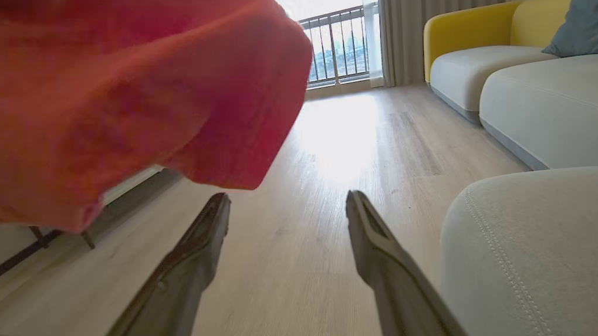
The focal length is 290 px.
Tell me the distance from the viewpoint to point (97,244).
roughly 1.263 m

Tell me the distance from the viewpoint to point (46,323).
roughly 0.868 m

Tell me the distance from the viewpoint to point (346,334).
roughly 0.672 m

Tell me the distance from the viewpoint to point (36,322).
roughly 0.881 m

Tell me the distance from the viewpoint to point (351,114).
roughly 2.557 m

